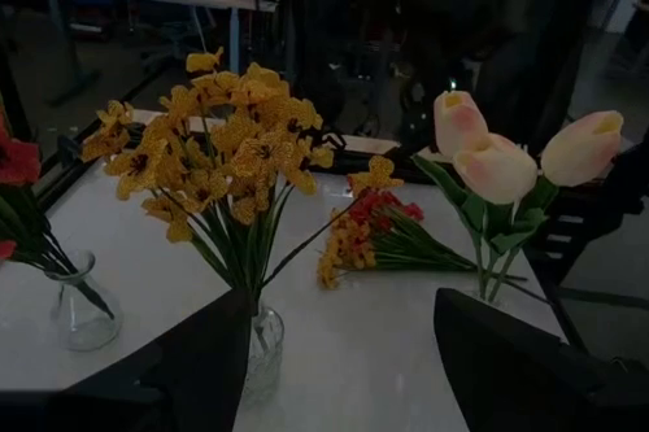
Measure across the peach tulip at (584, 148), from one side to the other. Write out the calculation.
True size ≈ 3.0 cm
Edges: (571, 125), (599, 173)
Size in the image = √((599 - 571)² + (173 - 125)²) = 56 px
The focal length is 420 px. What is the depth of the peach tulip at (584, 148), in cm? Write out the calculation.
Distance from the camera = focal length · true size / size in the image = 420 · 3.0 / 56 = 22.5 cm
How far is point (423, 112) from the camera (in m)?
0.565
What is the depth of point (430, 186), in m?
0.788
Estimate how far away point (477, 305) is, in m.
0.093
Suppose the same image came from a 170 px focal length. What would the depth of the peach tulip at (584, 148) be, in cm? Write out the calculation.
Distance from the camera = focal length · true size / size in the image = 170 · 3.0 / 56 = 9.1 cm
